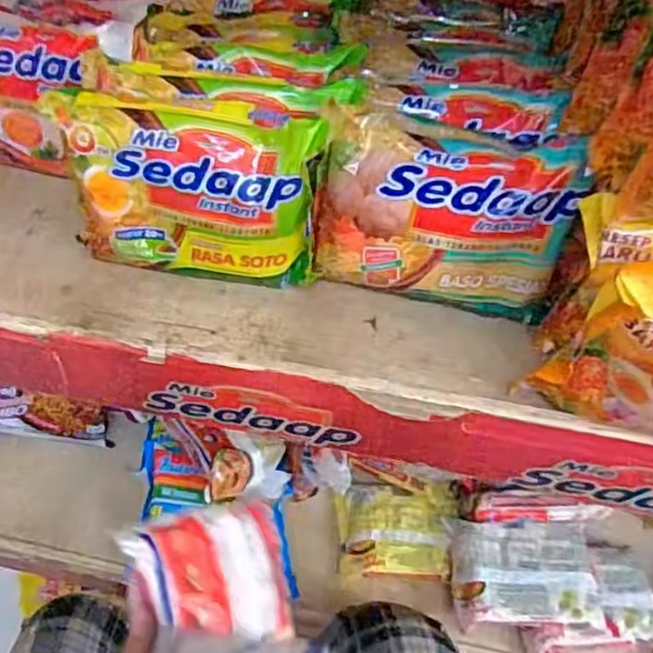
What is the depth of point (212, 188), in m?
0.34
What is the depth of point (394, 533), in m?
0.65
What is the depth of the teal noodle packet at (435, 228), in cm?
34.1
